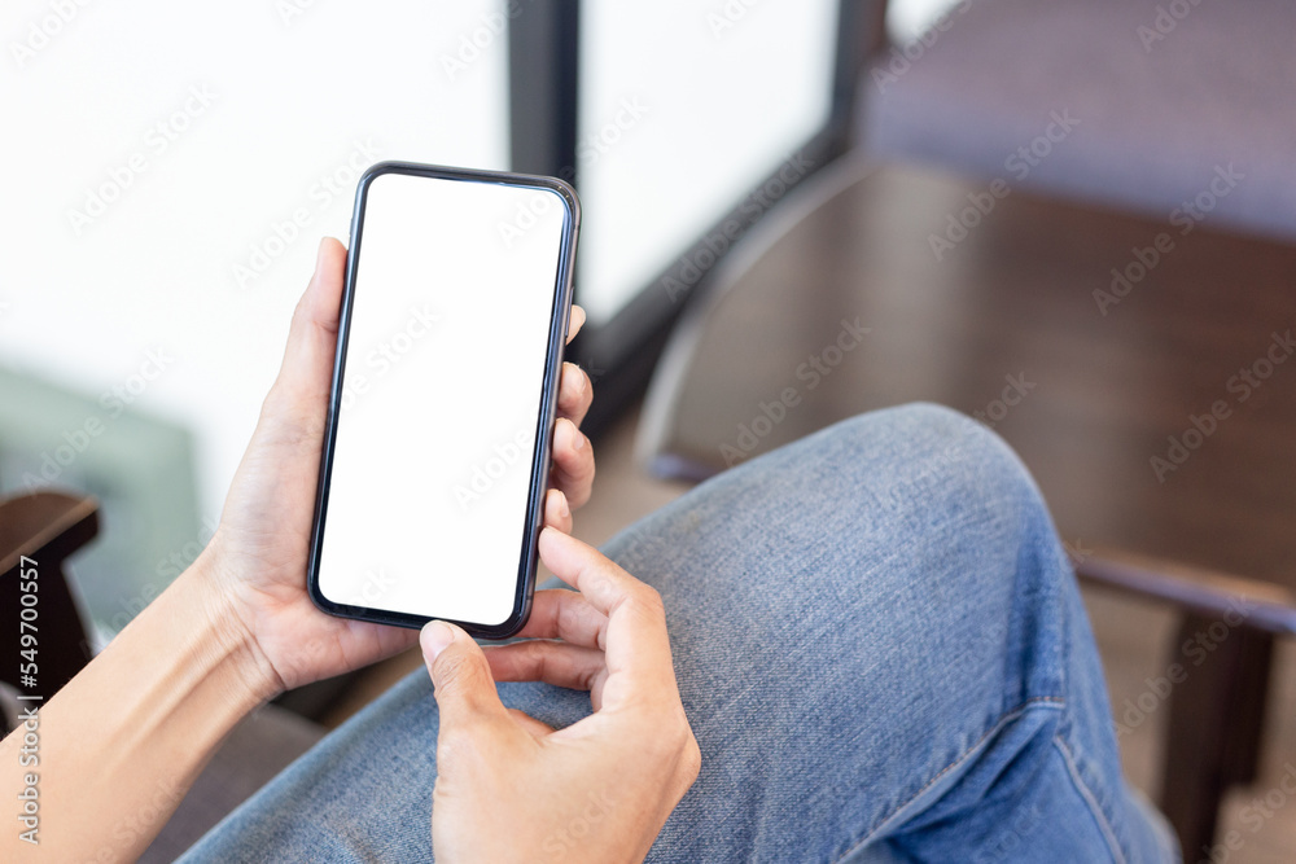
In the real world, how wide is the smartphone located at (443, 399), in cm?
It measures about 6.8 centimeters.
How long is the smartphone located at (443, 399), measured along its longest visible side, in cm?
I'd say 14.2 centimeters.
